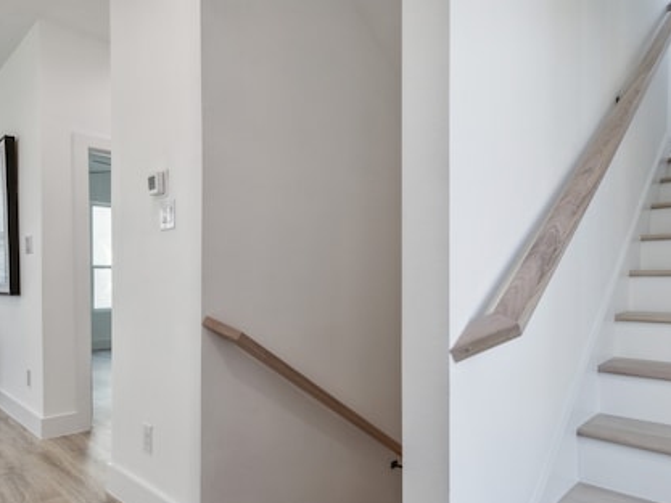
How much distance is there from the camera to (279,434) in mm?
2003

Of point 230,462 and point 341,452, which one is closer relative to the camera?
point 230,462

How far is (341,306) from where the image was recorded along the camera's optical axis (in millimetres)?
2321

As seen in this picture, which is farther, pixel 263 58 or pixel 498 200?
pixel 263 58

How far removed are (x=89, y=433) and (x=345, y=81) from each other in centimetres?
278

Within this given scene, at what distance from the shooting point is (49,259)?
3.17 metres

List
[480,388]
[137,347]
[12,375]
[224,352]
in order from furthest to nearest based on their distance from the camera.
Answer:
1. [12,375]
2. [137,347]
3. [224,352]
4. [480,388]

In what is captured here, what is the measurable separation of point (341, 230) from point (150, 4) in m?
1.25

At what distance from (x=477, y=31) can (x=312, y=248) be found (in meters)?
1.28

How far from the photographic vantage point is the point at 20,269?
3.49 meters

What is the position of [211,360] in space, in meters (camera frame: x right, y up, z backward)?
(-0.45, -0.40, -1.76)

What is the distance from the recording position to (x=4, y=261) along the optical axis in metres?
3.62

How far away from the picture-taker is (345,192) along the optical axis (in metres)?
2.36

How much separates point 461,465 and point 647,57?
196 centimetres

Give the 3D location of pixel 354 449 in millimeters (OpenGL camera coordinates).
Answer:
(100, -1002, -2369)

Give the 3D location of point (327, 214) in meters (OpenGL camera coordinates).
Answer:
(-0.03, 0.17, -2.27)

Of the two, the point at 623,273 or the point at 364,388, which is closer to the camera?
the point at 623,273

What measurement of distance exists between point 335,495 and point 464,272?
1731mm

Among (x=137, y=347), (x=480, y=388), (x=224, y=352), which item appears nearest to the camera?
(x=480, y=388)

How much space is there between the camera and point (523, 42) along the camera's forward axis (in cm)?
127

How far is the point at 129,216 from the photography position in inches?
86.8

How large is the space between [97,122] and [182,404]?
2.41 m

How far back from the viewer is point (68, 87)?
3324mm
